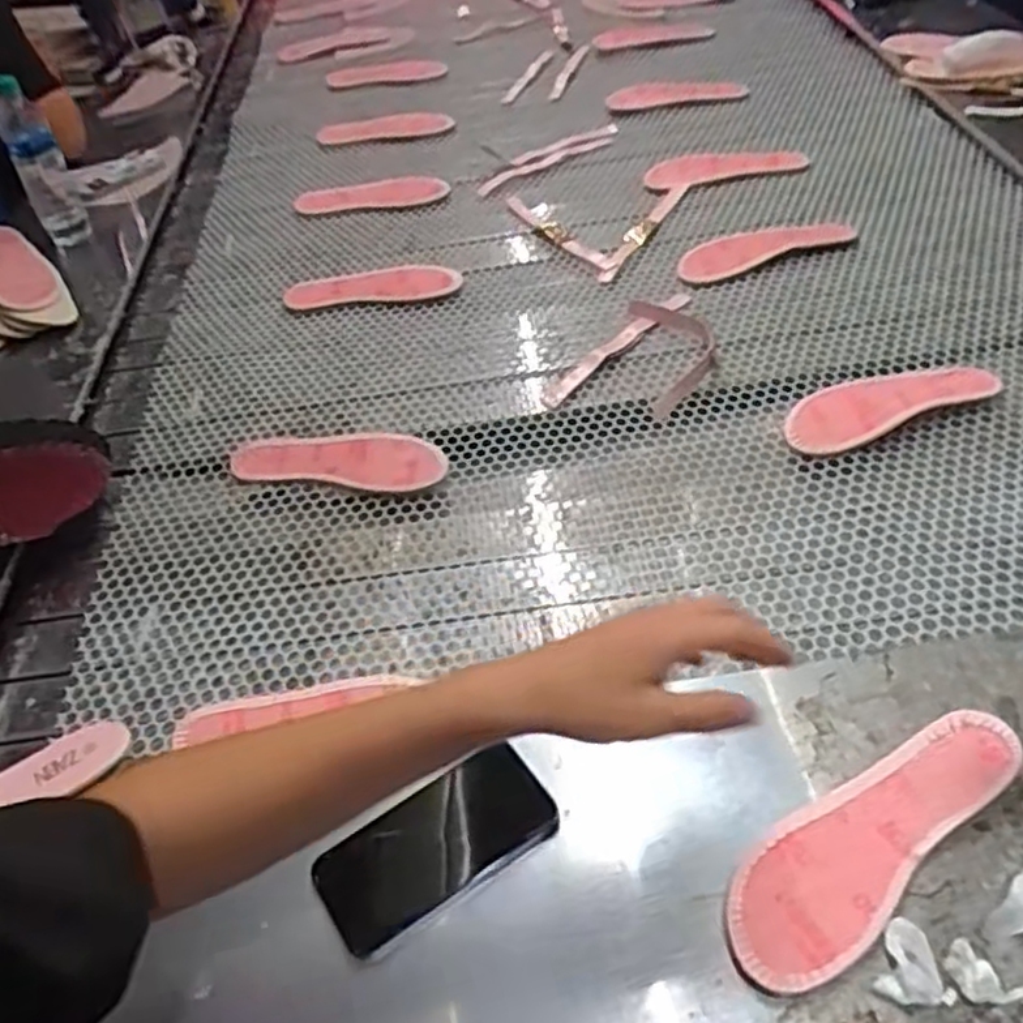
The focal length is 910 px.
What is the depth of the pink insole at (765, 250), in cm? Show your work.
Edges: (677, 277), (850, 225)
Real size: about 22.9 cm
Size in the image = sqrt((850 - 677)^2 + (277 - 225)^2) = 181 px
Distance = focal length * real size / size in the image = 910 * 22.9 / 181 = 115.1 cm
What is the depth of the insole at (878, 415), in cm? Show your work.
Edges: (785, 440), (992, 372)
Real size: about 22.5 cm
Size in the image = sqrt((992 - 785)^2 + (440 - 372)^2) = 218 px
Distance = focal length * real size / size in the image = 910 * 22.5 / 218 = 93.9 cm
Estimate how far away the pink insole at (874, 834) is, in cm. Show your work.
Edges: (978, 711), (745, 977)
Real size: about 22.4 cm
Size in the image = sqrt((978 - 745)^2 + (977 - 711)^2) = 354 px
Distance = focal length * real size / size in the image = 910 * 22.4 / 354 = 57.6 cm
